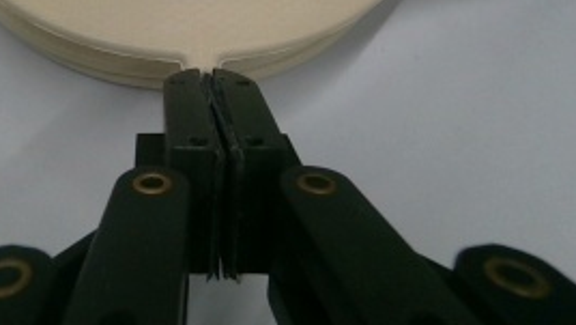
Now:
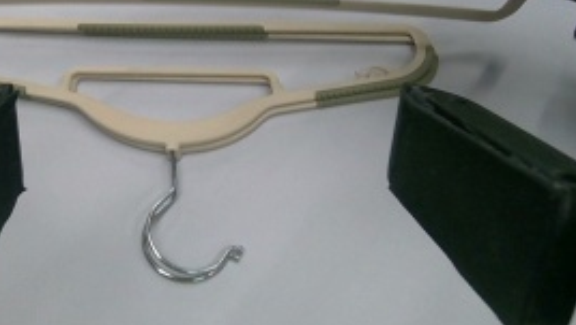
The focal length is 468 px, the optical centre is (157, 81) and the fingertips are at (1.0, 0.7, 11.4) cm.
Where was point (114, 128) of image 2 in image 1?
[57, 21]
